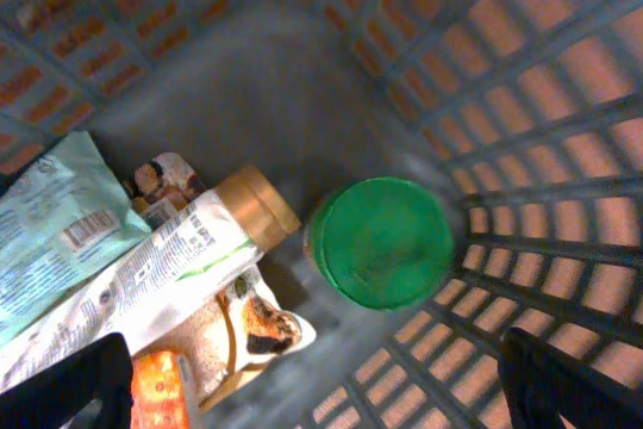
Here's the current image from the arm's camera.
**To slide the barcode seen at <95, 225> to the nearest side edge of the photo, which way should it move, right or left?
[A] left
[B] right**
[A]

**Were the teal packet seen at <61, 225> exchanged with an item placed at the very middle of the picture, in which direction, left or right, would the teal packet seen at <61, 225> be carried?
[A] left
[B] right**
[B]

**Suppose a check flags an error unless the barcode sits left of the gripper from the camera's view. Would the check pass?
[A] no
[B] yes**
[B]

